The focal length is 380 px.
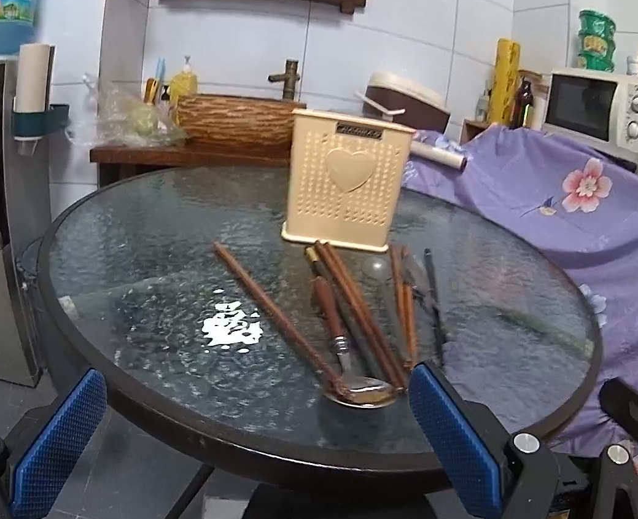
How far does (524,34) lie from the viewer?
1204 mm

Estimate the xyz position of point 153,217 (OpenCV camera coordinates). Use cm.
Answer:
(-21.9, -5.7, 46.6)

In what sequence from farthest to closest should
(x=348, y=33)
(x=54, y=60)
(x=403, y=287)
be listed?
(x=348, y=33) > (x=54, y=60) > (x=403, y=287)

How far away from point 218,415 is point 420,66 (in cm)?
147.7

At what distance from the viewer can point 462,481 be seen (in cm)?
7.4

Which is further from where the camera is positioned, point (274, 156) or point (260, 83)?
point (260, 83)

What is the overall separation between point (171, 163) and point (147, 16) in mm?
707

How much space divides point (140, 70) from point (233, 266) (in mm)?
1165

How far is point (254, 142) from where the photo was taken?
0.959 meters

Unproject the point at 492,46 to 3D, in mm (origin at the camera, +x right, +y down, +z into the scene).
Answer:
(782, -888, 1306)

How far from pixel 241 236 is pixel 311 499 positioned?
0.310 metres

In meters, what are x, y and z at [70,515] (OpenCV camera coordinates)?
(-0.544, 0.607, 0.577)

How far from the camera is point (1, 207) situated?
2.166 feet

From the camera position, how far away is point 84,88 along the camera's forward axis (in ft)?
2.649

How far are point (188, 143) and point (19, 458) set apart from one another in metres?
1.031

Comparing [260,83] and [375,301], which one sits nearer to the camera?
[375,301]

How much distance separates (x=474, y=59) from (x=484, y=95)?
0.513 feet

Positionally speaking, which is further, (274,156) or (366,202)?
(274,156)

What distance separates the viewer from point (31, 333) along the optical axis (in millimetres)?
834

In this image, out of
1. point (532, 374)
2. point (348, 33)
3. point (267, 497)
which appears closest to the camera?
point (532, 374)

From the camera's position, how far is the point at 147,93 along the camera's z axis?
113.9cm

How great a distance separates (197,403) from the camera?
0.683 ft

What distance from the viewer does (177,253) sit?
384 millimetres
